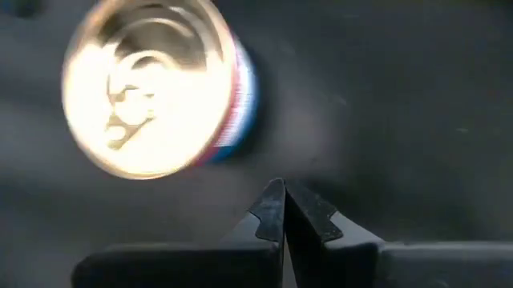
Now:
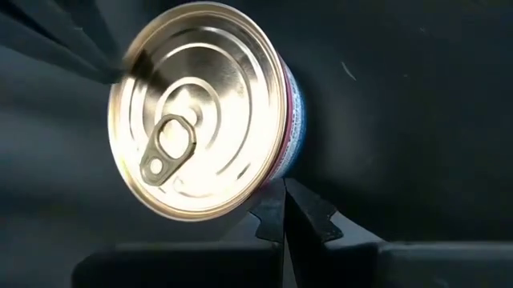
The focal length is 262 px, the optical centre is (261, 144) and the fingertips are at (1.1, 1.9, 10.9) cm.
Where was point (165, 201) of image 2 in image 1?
[123, 165]
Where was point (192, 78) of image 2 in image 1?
[152, 51]
